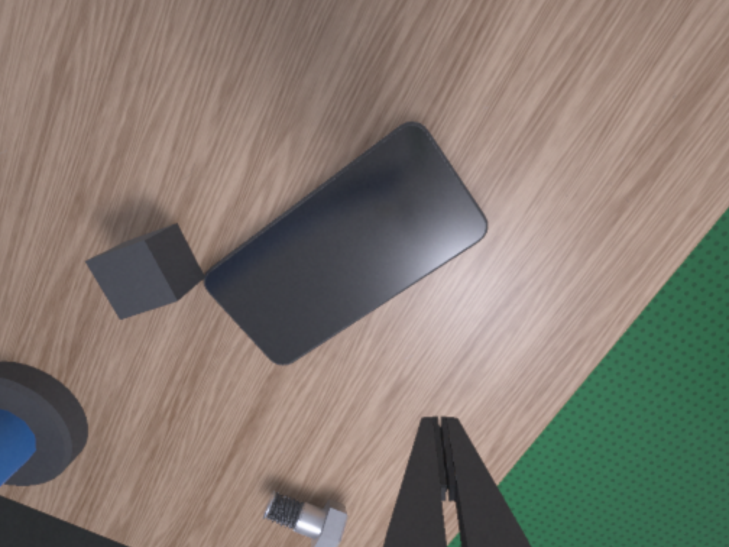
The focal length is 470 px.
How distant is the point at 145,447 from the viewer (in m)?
0.345

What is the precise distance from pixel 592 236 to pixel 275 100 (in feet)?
0.630

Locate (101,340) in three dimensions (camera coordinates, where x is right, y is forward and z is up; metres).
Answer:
(-0.169, 0.316, -0.044)

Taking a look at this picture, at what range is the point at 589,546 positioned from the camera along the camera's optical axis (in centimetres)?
142.4

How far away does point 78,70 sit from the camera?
25.7cm

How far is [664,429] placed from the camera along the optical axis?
1.251m

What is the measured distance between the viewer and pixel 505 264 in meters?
0.271

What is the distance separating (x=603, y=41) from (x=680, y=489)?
61.37 inches

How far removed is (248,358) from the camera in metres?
0.310

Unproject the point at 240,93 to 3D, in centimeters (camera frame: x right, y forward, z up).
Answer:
(-6.5, 25.3, 9.6)

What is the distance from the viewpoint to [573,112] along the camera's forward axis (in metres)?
0.238

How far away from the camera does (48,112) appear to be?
26.7 centimetres

